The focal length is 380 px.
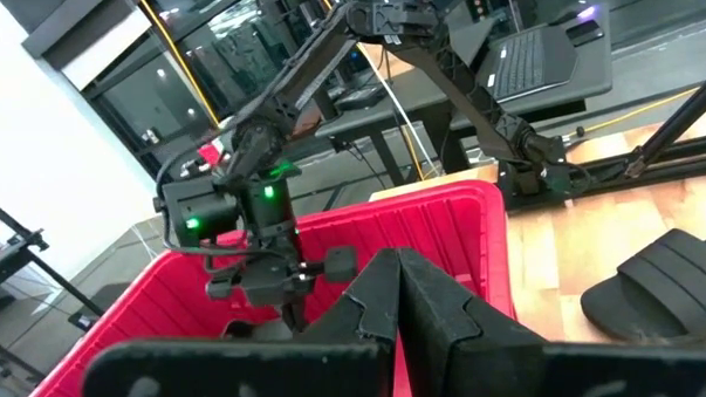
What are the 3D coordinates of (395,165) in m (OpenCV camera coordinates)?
(0.282, -0.218, 2.516)

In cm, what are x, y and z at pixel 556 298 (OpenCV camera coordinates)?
(28.0, 13.6, 50.9)

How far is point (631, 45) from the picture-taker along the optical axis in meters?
2.98

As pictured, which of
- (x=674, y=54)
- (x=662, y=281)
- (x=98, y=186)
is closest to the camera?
(x=662, y=281)

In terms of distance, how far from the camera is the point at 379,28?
0.47 m

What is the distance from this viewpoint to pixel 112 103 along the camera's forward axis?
169.54 inches

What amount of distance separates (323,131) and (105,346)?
0.89 m

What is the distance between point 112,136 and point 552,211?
202.11 inches

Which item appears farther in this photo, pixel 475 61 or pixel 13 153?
pixel 13 153

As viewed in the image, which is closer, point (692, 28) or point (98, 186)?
point (692, 28)

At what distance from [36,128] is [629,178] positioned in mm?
5087

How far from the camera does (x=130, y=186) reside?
4675 mm

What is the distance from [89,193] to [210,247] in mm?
4800

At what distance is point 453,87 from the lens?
554 mm

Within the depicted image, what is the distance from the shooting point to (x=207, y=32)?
150.86 inches

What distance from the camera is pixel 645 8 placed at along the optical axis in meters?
2.90

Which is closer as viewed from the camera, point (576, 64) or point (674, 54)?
point (576, 64)

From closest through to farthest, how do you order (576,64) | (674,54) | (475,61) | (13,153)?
(576,64)
(475,61)
(674,54)
(13,153)

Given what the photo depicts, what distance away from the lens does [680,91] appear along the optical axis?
2.22m

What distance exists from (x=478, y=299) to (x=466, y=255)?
0.46 metres

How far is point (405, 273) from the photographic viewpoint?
86 mm

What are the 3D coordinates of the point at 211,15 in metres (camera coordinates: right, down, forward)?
(-1.385, -1.789, 3.722)

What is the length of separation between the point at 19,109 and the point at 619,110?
5318 mm
